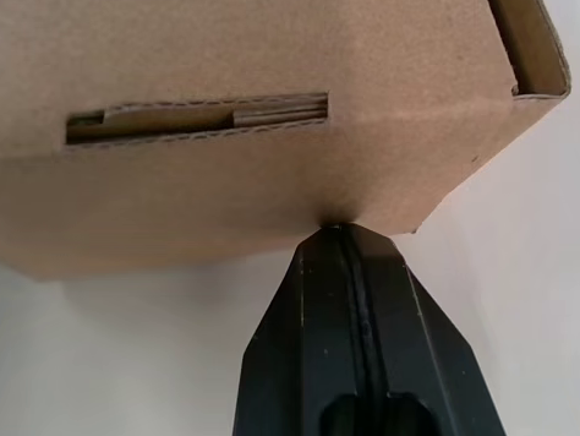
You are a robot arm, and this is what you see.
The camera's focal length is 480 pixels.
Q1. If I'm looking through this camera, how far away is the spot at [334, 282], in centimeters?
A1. Roughly 7.1 cm from the viewpoint.

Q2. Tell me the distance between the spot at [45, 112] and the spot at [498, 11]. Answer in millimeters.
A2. 69 mm or so.

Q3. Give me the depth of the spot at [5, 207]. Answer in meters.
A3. Depth: 0.068 m.

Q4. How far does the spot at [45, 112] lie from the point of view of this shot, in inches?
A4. 2.3 in, roughly.

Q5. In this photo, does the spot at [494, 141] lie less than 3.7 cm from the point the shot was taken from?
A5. No.

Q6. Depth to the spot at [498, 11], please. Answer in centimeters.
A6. It's 7.6 cm away.

